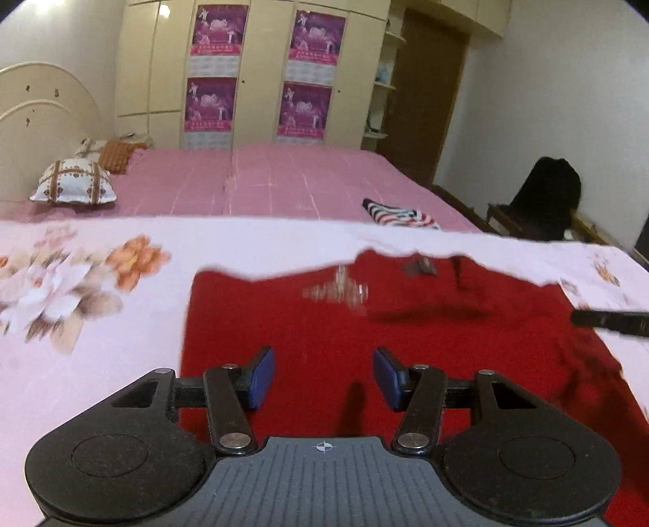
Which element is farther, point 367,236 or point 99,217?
point 99,217

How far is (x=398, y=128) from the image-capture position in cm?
285.1

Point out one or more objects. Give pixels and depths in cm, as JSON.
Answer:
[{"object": "black bag", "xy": [544, 199], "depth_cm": 189.7}, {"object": "red knitted sweater", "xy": [406, 345], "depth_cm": 21.4}, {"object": "folded striped garment", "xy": [400, 215], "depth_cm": 101.6}, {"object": "flowered pink sheet", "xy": [102, 324], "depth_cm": 19.0}]

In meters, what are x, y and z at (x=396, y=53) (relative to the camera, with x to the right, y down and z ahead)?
(0.705, -2.260, 2.306)

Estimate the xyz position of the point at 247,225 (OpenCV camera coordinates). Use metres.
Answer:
(-0.090, -0.066, 0.341)

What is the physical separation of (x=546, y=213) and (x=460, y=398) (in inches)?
99.93

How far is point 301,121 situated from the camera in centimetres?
218.6

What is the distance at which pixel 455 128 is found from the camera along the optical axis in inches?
115.99

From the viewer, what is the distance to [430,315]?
0.242 m

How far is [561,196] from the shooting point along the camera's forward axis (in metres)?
1.764

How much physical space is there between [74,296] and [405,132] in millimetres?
3332

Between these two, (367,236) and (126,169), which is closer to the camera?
(367,236)

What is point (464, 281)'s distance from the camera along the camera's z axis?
11.77 inches

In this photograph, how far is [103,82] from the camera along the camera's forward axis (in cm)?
132.4

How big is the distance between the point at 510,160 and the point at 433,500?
3.123 m

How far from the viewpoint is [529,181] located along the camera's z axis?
1999 millimetres

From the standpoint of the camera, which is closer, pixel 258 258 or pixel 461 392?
pixel 461 392

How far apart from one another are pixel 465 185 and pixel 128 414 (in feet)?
11.499
